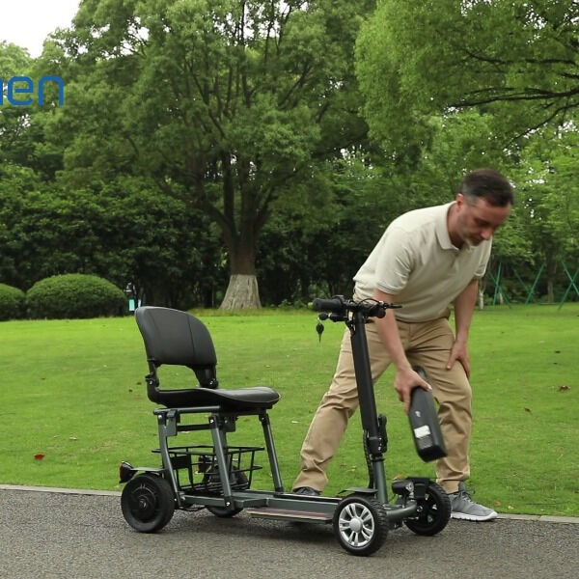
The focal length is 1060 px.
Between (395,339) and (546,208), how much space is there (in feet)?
120

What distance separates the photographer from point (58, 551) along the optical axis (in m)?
4.83

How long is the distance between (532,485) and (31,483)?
313 centimetres

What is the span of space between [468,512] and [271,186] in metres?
28.4

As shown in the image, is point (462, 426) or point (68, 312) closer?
point (462, 426)

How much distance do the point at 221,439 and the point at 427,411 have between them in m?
1.07

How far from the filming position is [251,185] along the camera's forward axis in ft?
110

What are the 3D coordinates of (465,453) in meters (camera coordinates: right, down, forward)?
(0.91, 0.85, 5.48)

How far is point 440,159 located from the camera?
34.2 m

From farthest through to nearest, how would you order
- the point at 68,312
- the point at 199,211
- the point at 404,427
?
the point at 199,211
the point at 68,312
the point at 404,427

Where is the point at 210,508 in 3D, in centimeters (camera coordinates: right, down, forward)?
(-40, 111, 538)

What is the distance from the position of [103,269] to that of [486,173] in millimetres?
32657

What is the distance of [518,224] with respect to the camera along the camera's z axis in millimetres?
38938

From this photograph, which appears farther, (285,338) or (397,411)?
(285,338)

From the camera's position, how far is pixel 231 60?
31.1 meters

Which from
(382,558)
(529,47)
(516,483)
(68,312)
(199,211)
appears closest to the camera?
(382,558)

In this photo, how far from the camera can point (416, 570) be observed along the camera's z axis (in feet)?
14.5

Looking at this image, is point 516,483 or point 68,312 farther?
point 68,312

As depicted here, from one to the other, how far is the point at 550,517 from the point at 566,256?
41.3 meters

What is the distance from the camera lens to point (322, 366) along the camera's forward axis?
13656mm

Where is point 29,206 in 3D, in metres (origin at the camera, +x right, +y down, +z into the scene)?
(-8.83, -2.83, 35.91)

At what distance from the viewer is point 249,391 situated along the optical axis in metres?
5.26

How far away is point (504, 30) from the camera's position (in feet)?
52.6
